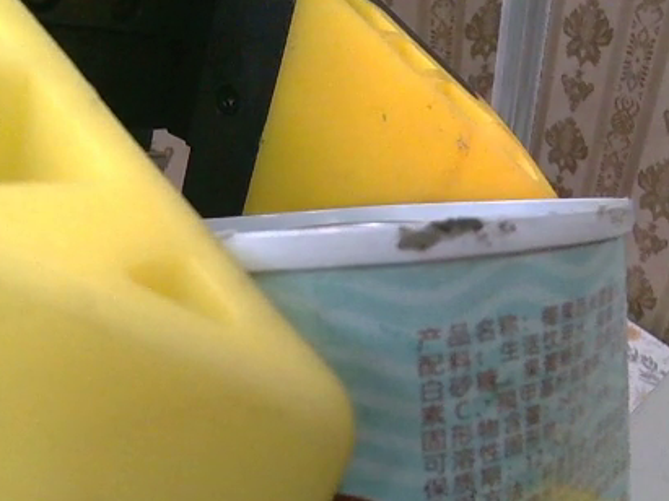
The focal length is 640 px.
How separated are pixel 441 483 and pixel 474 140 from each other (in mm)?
67

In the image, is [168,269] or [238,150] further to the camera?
[238,150]

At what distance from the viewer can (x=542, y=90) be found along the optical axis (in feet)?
2.662

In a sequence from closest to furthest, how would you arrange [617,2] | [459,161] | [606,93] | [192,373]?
[192,373] → [459,161] → [617,2] → [606,93]

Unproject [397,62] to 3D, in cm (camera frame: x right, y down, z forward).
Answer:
(1.1, -3.1, 10.9)

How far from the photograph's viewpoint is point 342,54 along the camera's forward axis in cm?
11.4

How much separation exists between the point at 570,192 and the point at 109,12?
2.576ft

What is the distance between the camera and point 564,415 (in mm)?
55

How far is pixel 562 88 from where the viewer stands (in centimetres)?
78.4

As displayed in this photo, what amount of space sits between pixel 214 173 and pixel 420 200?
0.047m

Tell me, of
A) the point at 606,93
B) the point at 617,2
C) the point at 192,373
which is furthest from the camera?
the point at 606,93

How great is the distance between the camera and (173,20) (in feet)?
0.400

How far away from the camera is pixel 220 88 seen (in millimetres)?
130

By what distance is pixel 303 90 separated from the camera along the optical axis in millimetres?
120

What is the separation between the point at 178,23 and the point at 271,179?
0.112ft

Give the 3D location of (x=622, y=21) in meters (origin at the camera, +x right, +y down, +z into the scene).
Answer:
(0.301, -0.238, 0.688)

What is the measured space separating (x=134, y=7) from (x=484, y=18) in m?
0.724

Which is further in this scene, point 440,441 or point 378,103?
point 378,103

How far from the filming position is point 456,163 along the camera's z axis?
4.16 inches

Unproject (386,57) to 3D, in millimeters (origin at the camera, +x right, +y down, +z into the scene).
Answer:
(9, -32, 110)

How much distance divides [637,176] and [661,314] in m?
0.164

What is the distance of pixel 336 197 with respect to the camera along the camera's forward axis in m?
0.119

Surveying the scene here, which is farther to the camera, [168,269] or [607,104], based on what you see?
[607,104]
